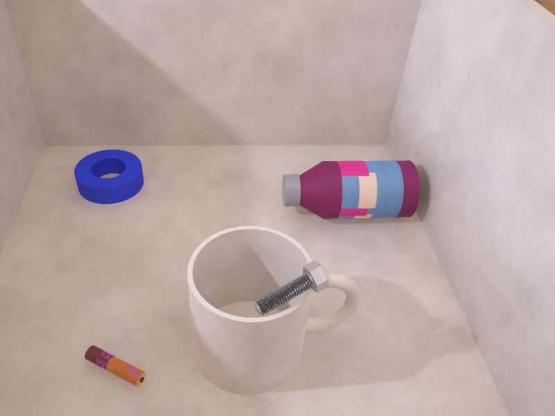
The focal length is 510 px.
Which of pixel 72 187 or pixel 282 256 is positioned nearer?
pixel 282 256

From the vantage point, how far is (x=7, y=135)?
440mm

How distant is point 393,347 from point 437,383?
38 mm

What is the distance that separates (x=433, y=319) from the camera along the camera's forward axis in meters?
0.401

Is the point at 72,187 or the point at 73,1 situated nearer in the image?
the point at 73,1

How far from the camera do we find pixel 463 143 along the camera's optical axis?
402 millimetres

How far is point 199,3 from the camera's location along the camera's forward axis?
45.7 cm

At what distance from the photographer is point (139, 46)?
0.478m

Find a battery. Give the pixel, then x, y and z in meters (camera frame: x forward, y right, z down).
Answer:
[115, 365], at (0.342, -0.109, 0.106)

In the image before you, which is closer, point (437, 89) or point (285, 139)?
point (437, 89)

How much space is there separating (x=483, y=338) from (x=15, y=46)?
47.0 cm

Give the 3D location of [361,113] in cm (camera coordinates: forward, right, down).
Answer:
(55.3, 9.1, -10.3)

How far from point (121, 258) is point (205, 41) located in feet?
0.713

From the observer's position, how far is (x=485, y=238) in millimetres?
371

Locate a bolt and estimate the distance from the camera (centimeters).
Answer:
(293, 288), 29.6 centimeters

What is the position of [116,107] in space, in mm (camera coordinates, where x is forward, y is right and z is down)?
(518, -165, -102)

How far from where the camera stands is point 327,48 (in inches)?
19.63

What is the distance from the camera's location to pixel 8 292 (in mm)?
393

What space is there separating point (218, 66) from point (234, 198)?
0.132 m

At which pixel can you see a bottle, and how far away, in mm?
[355,189], 447 mm
